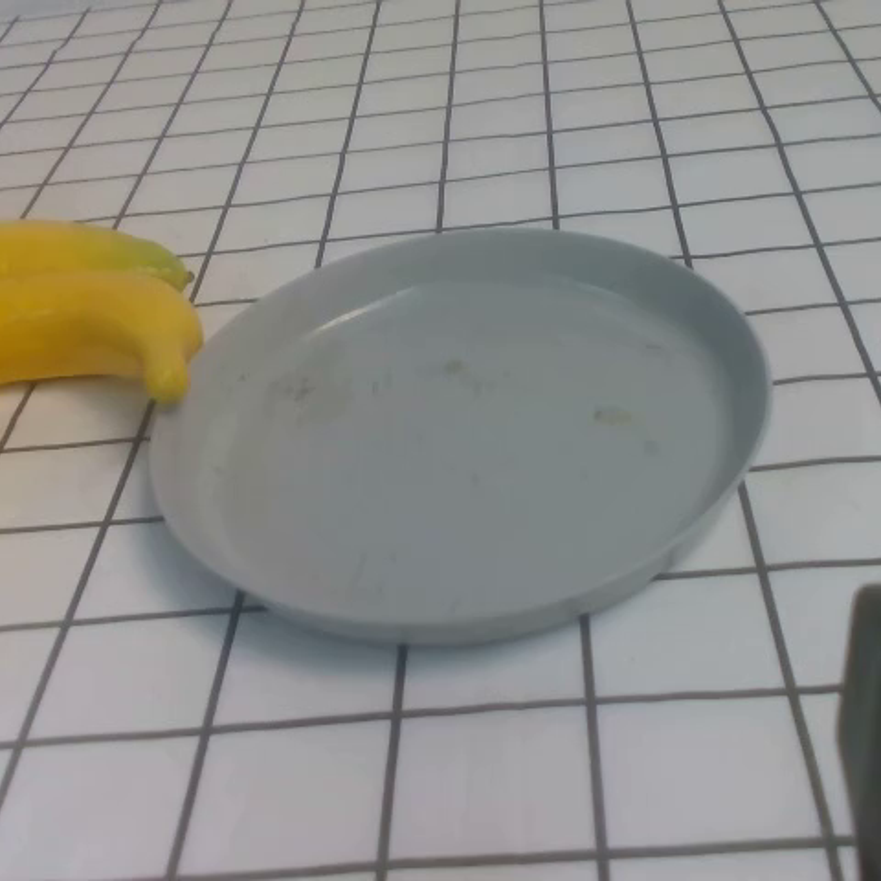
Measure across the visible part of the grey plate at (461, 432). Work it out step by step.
Real size ≈ 18.6 cm
Edges: (153, 479), (770, 397)
Size in the image = √((770 - 153)² + (479 - 397)²) = 622 px
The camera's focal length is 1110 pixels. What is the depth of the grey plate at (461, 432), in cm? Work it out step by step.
Distance = focal length · real size / size in the image = 1110 · 18.6 / 622 = 33.2 cm
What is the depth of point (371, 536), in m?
0.328
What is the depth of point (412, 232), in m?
0.466
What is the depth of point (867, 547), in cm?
30.4
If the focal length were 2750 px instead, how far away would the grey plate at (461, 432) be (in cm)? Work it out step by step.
Distance = focal length · real size / size in the image = 2750 · 18.6 / 622 = 82.2 cm
